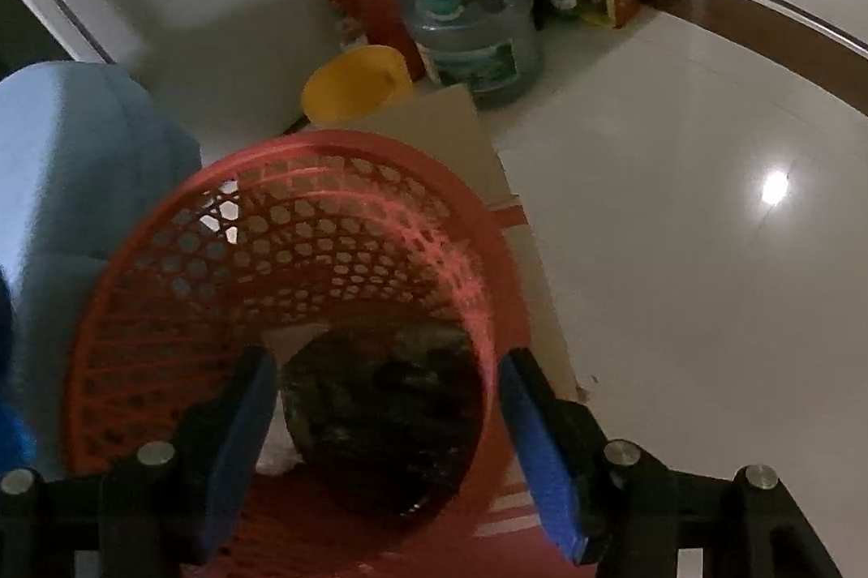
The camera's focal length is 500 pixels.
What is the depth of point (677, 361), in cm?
62.6
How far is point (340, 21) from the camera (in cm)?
105.8
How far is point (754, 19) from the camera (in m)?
0.878
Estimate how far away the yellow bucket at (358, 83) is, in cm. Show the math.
Real span ~ 19.8 cm
Edge pixels: (301, 109), (404, 62)
Apparent span = sqrt((404 - 301)**2 + (109 - 62)**2) = 113 px
Distance = focal length * real span / apparent span = 500 * 19.8 / 113 = 87.6 cm
